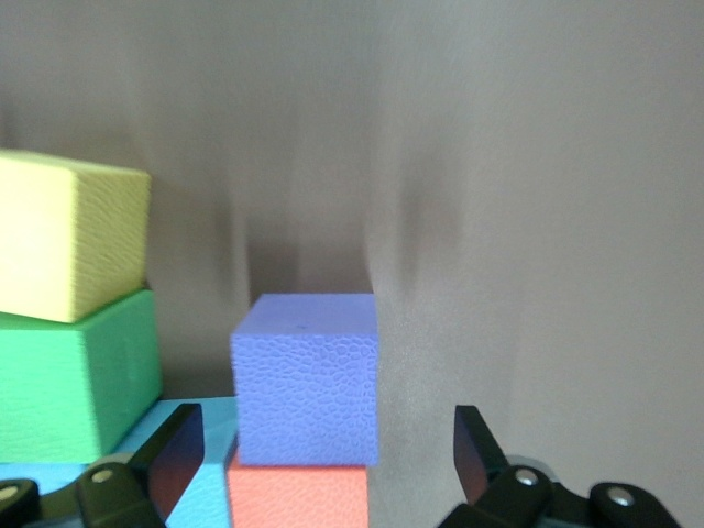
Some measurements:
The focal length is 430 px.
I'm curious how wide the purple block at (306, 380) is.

5.4 cm

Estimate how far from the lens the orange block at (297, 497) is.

17.3 cm

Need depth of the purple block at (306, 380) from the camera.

16.2 cm

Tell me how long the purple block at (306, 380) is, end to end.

8.1 cm

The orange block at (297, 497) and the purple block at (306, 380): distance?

5.3 cm

